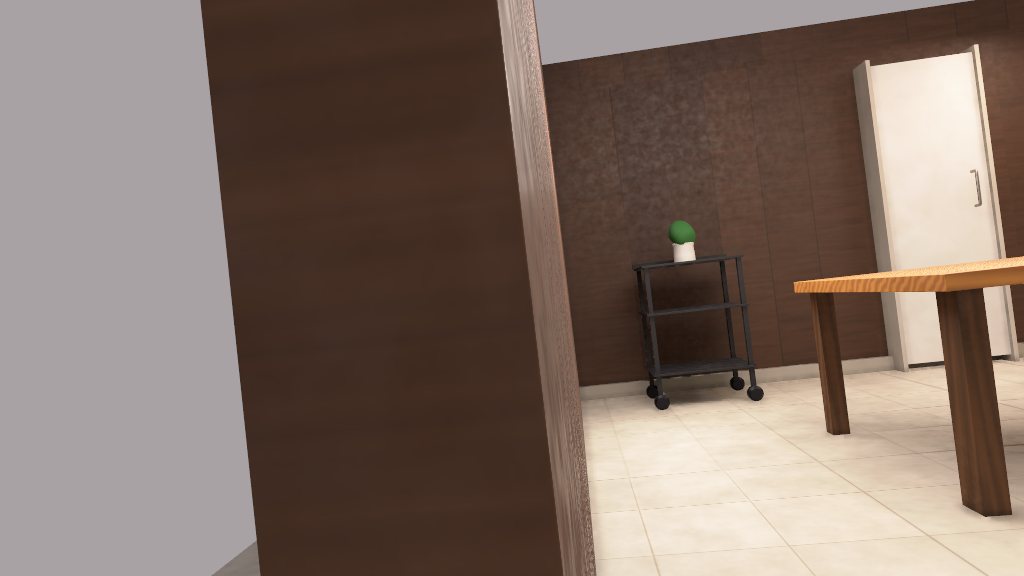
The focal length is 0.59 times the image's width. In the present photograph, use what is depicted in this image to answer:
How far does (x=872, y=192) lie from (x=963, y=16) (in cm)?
147.5

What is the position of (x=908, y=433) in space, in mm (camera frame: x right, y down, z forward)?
(1852, 680, 2880)

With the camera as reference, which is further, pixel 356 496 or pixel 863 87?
pixel 863 87

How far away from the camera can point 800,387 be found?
4286mm

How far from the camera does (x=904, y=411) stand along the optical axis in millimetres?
3296

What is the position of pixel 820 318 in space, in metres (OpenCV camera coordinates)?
(1.502, 0.148, 3.001)

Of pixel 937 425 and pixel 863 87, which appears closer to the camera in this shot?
pixel 937 425

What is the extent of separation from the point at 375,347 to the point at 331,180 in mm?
96

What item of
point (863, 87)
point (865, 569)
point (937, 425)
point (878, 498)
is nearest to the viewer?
point (865, 569)

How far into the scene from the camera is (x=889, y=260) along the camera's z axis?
4.430 m

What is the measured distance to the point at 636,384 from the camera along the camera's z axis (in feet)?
15.471

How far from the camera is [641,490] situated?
2.506 meters

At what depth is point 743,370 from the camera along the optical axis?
15.382ft

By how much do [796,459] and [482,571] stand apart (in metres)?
2.725

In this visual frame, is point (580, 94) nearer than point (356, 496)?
No

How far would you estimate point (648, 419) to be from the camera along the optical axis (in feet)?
12.525

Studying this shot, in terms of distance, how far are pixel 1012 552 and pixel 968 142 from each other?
377.3 centimetres

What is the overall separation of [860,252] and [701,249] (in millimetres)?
1164

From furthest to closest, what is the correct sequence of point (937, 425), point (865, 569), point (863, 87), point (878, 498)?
point (863, 87)
point (937, 425)
point (878, 498)
point (865, 569)

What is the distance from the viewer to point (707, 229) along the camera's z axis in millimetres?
4735

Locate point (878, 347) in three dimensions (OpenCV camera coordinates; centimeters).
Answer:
(273.9, 44.5, 460.7)

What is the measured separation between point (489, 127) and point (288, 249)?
131mm

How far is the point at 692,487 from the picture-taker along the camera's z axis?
2.472m
